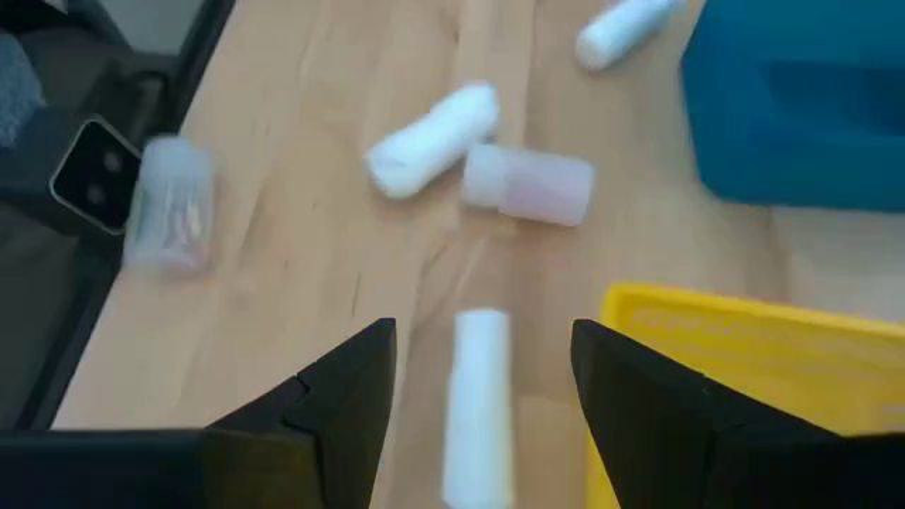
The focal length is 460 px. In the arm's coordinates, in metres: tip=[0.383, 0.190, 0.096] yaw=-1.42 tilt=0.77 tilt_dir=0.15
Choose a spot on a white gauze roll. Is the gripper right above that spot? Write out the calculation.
White gauze roll: pixel (419, 150)
Spot straight below the gripper: (474, 386)
Gap right in the picture ~ -0.026 m
Gap up in the picture ~ 0.111 m
Picture right, in the arm's axes = (cos(yaw), sin(yaw)) = (cos(-1.42), sin(-1.42)) = (0.150, -0.989)
Picture up, in the arm's axes = (-sin(yaw), cos(yaw)) = (0.989, 0.150)
Move = gap right * picture right + gap up * picture up = -0.026 * (0.150, -0.989) + 0.111 * (0.989, 0.150) = (0.106, 0.042) m
Goal = tip + move = (0.383, 0.190) + (0.106, 0.042) = (0.489, 0.232) m
Distance to move = sqrt(0.106**2 + 0.042**2) = 0.114 m
Lined up (within 0.02 m)? 0.114 >= 0.02, so no
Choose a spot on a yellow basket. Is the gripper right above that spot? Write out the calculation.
Yellow basket: pixel (815, 361)
Spot straight below the gripper: (474, 386)
Gap right in the picture ~ 0.142 m
Gap up in the picture ~ 0.011 m
Picture right, in the arm's axes = (cos(yaw), sin(yaw)) = (cos(-1.42), sin(-1.42)) = (0.150, -0.989)
Picture up, in the arm's axes = (-sin(yaw), cos(yaw)) = (0.989, 0.150)
Move = gap right * picture right + gap up * picture up = 0.142 * (0.150, -0.989) + 0.011 * (0.989, 0.150) = (0.032, -0.139) m
Goal = tip + move = (0.383, 0.190) + (0.032, -0.139) = (0.415, 0.051) m
Distance to move = sqrt(0.032**2 + (-0.139)**2) = 0.143 m
Lined up (within 0.02 m)? 0.143 >= 0.02, so no
